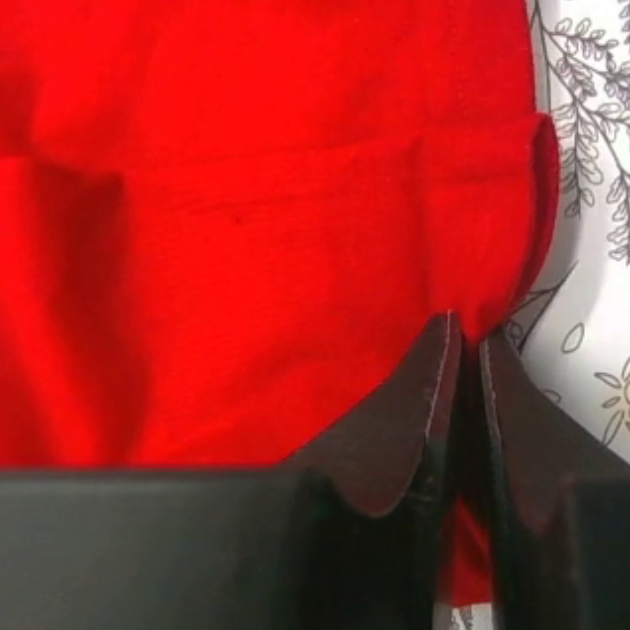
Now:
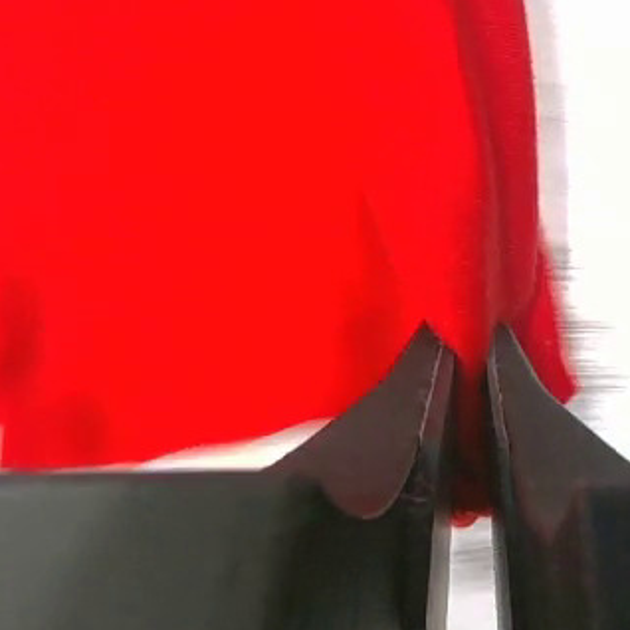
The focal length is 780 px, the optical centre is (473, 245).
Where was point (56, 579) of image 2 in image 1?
on the gripper
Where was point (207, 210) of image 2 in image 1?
out of view
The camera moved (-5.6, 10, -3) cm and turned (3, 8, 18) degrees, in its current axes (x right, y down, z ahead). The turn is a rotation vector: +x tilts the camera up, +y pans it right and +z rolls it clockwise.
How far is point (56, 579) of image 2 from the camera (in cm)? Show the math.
Same point in image 1: it moves with the camera, so can't triangulate
Depth by eye ~ 3.0 cm
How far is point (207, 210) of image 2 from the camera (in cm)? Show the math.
Same point in image 1: out of view, so can't triangulate
Depth by eye ~ 16.3 cm
